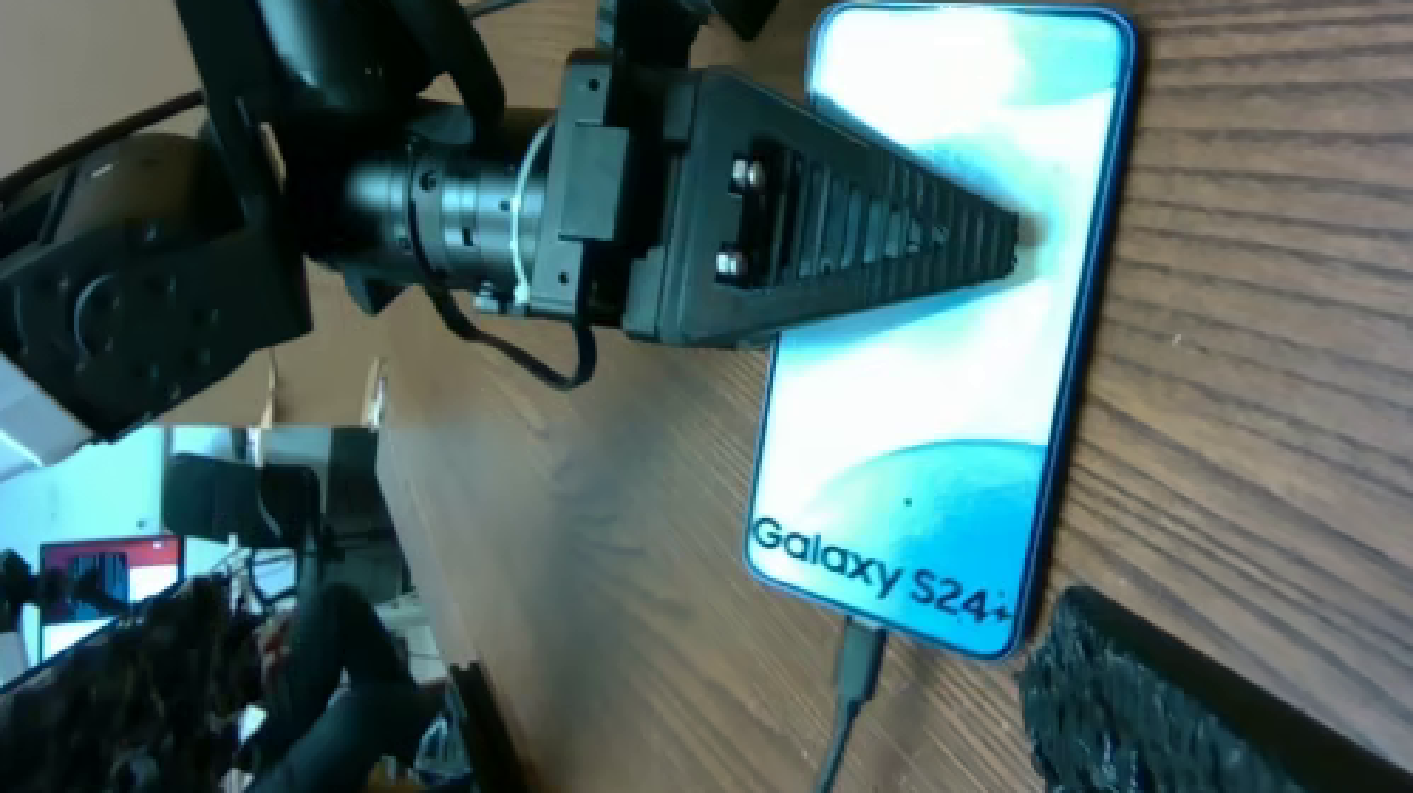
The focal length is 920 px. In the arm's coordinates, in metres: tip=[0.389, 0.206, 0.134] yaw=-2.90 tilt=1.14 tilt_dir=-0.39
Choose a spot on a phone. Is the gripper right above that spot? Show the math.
Phone: at (924, 386)
Going straight down, the gripper lands at: (1356, 545)
Offset right in the image: about -0.088 m
Offset up in the image: about 0.031 m
Image right, in the arm's axes = (cos(yaw), sin(yaw)) = (cos(-2.90), sin(-2.90)) = (-0.971, -0.239)
Image up, in the arm's axes = (-sin(yaw), cos(yaw)) = (0.239, -0.971)
Move = offset right * image right + offset up * image up = -0.088 * (-0.971, -0.239) + 0.031 * (0.239, -0.971) = (0.093, -0.009) m
New position = tip + move = (0.389, 0.206) + (0.093, -0.009) = (0.482, 0.197) m
Length of the move = sqrt(0.093^2 + (-0.009)^2) = 0.093 m
Lined up (within 0.02 m)? 0.093 >= 0.02, so no
